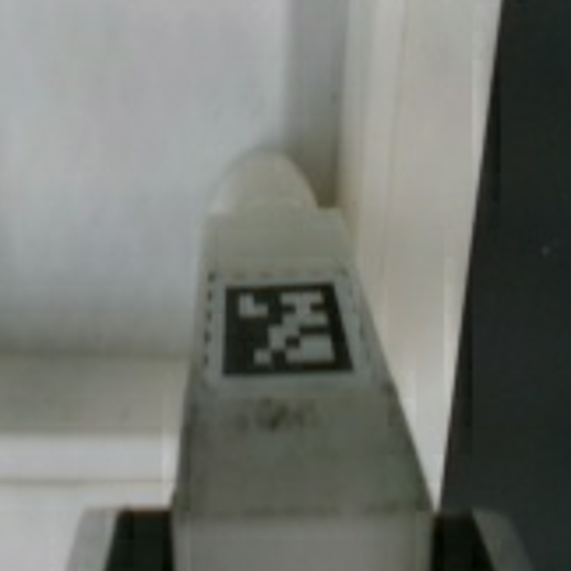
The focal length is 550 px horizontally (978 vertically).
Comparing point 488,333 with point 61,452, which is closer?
point 61,452

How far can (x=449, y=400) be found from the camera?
0.472 ft

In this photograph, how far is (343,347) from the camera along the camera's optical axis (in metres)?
0.080

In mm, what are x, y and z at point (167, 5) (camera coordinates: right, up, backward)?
(-30, 40, -139)

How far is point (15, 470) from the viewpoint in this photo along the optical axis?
0.446 ft

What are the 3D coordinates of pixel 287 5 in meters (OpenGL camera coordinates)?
(0.000, 0.041, -0.143)

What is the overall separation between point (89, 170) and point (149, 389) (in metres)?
0.037

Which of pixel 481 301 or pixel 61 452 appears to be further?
pixel 481 301

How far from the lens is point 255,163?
0.475ft

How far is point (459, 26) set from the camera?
12.4 cm

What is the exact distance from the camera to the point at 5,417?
13.7 centimetres

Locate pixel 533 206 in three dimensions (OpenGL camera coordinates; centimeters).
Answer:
(7.2, 1.3, -16.7)

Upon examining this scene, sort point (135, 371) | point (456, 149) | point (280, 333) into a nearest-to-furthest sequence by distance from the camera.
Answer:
point (280, 333) → point (456, 149) → point (135, 371)

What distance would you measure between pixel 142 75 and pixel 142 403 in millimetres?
48

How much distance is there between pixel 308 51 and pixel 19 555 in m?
0.105

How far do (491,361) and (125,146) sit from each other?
11.5cm

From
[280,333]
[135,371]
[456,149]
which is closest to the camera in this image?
[280,333]

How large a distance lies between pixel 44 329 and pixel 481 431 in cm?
13.3

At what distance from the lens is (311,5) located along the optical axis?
0.144 metres

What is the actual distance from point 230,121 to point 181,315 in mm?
35

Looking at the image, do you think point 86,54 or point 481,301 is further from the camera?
point 481,301

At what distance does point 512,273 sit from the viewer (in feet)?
0.559

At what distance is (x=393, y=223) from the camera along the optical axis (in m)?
0.132
